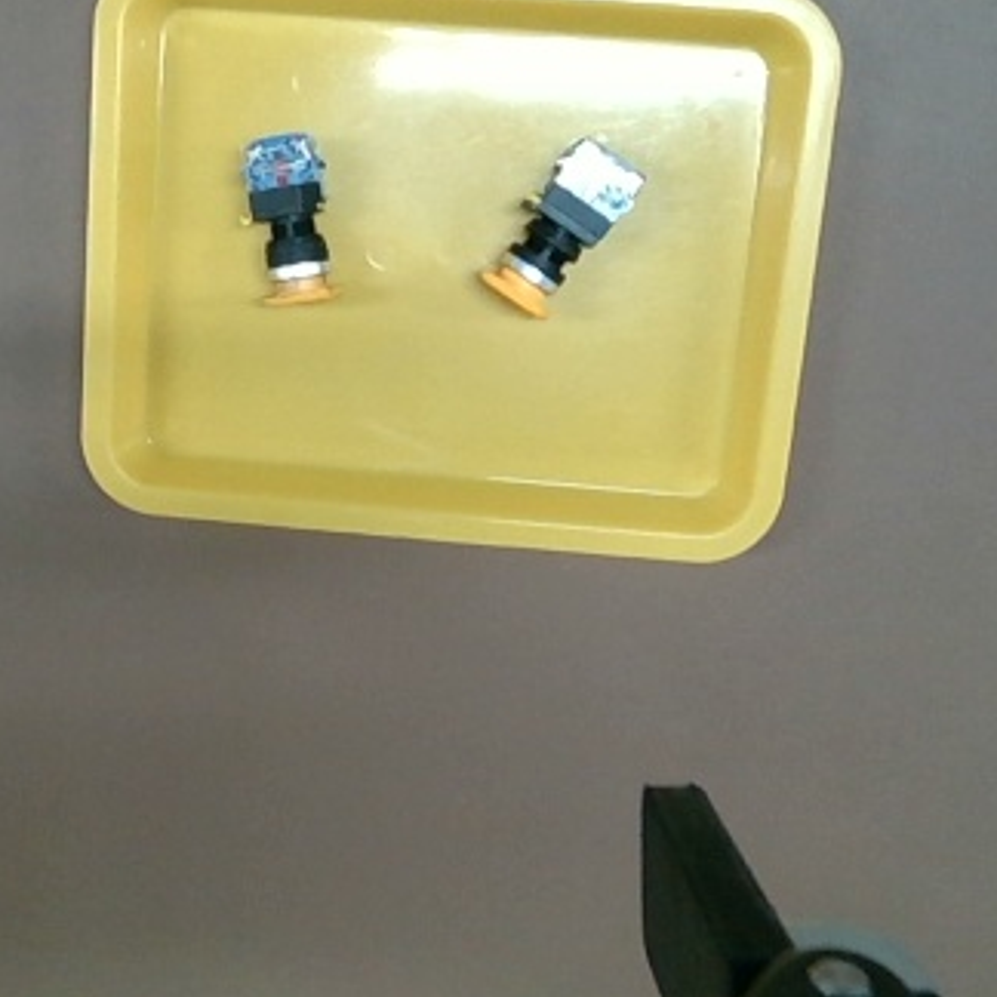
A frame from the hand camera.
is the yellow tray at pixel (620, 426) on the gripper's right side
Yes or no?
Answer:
Yes
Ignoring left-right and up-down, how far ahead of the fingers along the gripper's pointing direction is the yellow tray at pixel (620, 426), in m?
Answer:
0.419
